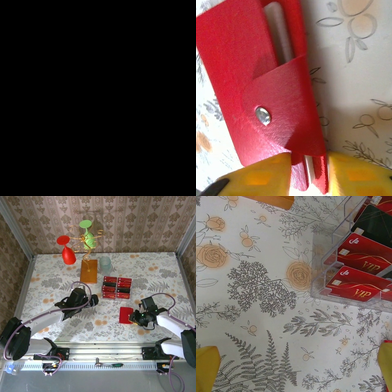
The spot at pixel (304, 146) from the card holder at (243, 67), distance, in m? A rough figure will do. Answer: roughly 0.05 m
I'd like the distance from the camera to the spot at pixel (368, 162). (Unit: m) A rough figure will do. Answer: roughly 0.07 m
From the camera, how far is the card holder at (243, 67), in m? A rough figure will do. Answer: roughly 0.08 m
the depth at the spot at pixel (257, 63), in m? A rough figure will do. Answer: roughly 0.08 m
